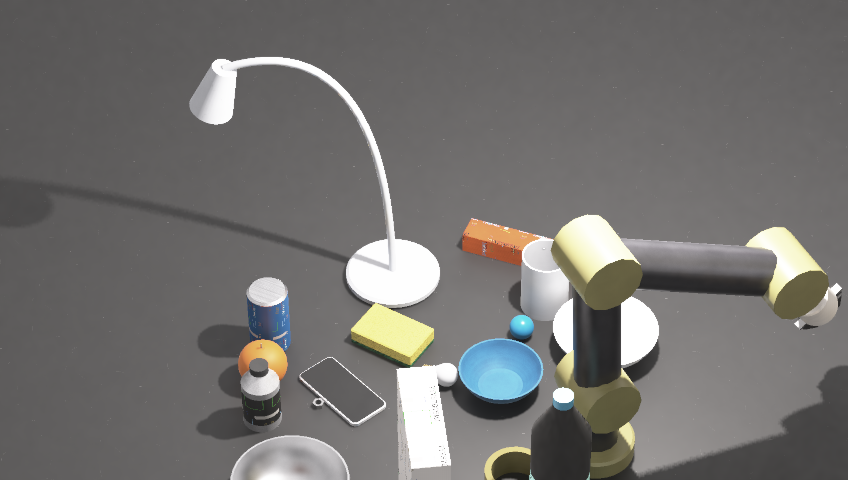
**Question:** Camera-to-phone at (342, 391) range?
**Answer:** Along the camera's viewing axis, the phone at (342, 391) is 399 cm out.

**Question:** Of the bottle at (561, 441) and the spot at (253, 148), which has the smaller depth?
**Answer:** Between the bottle at (561, 441) and the spot at (253, 148), the one closer to the camera is the bottle at (561, 441).

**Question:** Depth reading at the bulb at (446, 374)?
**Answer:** The distance from the camera to the bulb at (446, 374) is 398 cm.

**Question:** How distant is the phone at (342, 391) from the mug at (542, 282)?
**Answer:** Going straight from the mug at (542, 282) to the phone at (342, 391) covers 37 cm.

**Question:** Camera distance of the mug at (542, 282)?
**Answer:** The mug at (542, 282) sits 406 cm from the camera.

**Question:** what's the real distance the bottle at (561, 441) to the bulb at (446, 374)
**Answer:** The estimated distance from the bulb at (446, 374) to the bottle at (561, 441) is 44 cm.

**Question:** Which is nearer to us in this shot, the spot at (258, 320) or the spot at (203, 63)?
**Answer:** Of the spot at (258, 320) and the spot at (203, 63), nearest the camera position is the spot at (258, 320).

